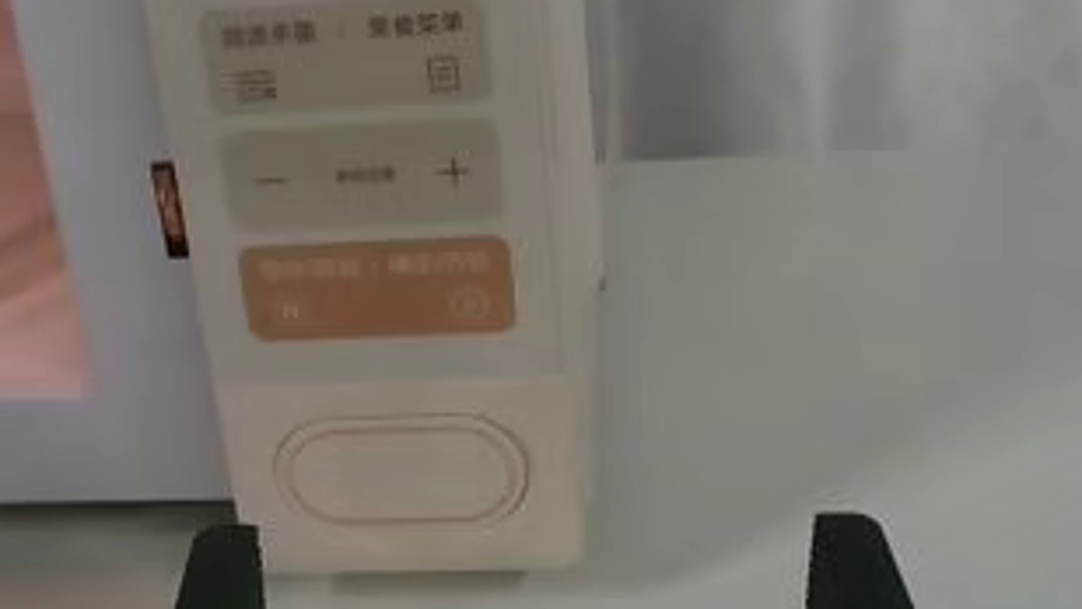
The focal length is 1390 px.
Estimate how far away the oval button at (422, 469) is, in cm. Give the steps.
Real size ≈ 5.8 cm
Edges: (274, 475), (526, 466)
Size in pixels = sqrt((526 - 274)^2 + (475 - 466)^2) = 252 px
Distance = focal length * real size / size in pixels = 1390 * 5.8 / 252 = 32.0 cm
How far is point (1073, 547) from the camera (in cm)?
33.0
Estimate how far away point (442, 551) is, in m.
0.321
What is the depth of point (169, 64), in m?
0.284
